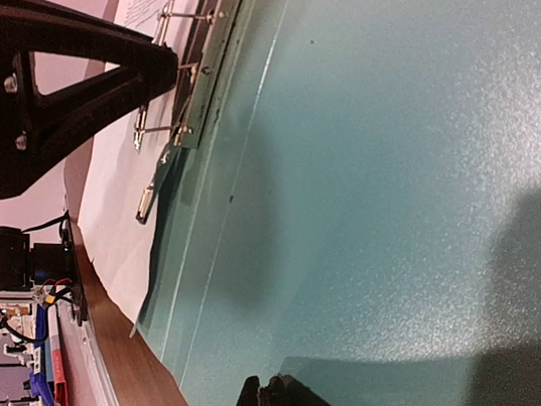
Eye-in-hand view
Q: Could you check which is nearer to the camera, the clip @ (187,84) or the spot at (270,188)? Format: JSON
A: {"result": "spot at (270,188)"}
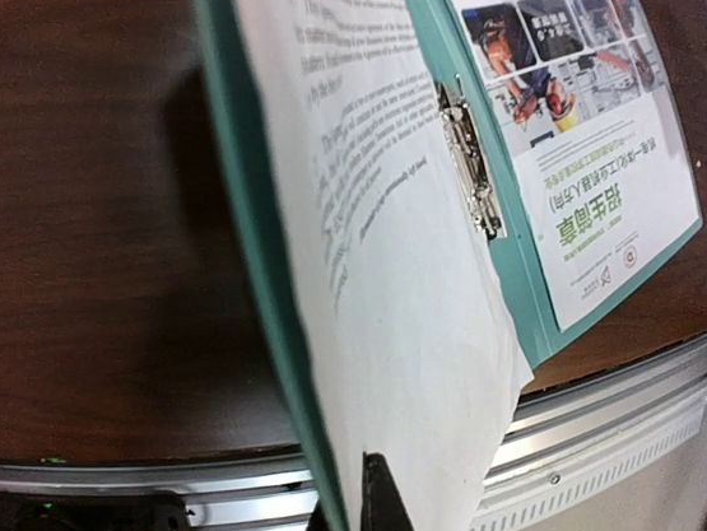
Q: Could you check which is nearer to the camera, the spot at (180,144) or the metal clip @ (471,166)? Format: JSON
A: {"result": "spot at (180,144)"}
